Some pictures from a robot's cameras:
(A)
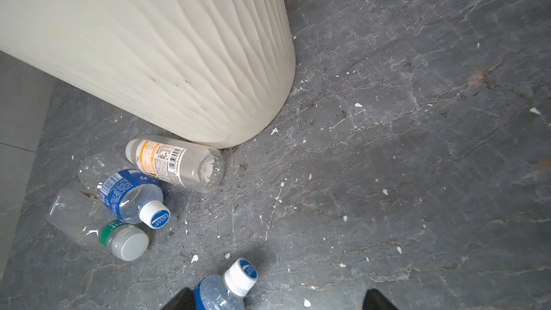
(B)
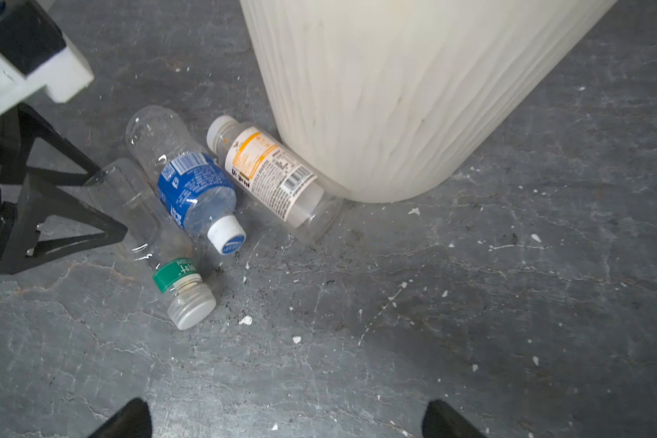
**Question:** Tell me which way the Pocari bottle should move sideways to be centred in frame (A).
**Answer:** right

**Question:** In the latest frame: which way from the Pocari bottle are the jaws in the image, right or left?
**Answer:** right

